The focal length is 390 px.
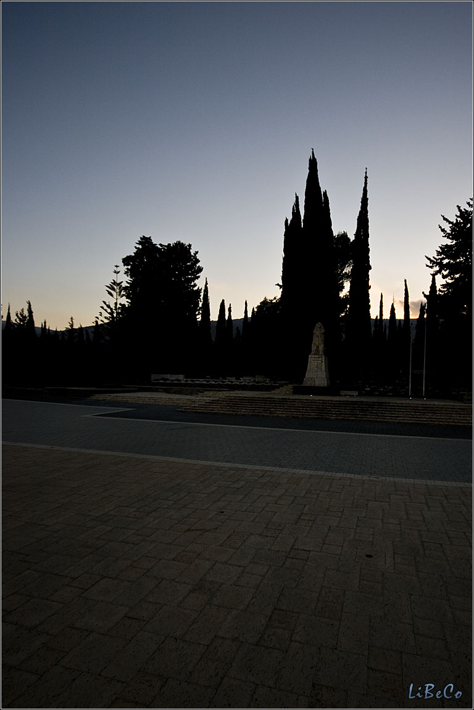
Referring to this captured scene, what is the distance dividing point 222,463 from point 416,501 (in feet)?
12.6

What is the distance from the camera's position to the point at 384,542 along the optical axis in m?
4.70

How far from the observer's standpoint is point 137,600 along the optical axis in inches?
141

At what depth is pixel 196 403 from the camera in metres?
19.1

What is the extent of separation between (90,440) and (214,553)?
24.9ft

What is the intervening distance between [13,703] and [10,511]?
3.73 m

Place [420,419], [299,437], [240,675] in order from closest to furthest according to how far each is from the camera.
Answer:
[240,675] → [299,437] → [420,419]

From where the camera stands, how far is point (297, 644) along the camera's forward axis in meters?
3.02

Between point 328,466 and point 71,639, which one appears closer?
point 71,639

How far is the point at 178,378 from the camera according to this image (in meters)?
32.5

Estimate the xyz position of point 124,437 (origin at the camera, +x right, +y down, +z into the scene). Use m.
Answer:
(-3.30, 2.43, 11.47)

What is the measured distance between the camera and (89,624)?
327 centimetres

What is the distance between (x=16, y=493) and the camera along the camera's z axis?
6.54m

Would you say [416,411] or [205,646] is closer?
[205,646]

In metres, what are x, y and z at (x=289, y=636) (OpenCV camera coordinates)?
(0.41, 2.23, 3.10)

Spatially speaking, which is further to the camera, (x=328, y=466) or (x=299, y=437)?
(x=299, y=437)

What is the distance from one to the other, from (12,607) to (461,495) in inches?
252

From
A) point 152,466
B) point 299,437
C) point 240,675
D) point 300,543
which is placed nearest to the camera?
point 240,675

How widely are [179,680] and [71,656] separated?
87cm

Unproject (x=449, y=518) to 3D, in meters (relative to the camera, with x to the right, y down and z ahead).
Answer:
(2.94, 2.27, 5.43)

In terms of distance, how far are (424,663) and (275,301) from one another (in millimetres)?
40796

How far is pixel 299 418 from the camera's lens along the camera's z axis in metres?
16.5

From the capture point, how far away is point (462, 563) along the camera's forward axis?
4234 mm
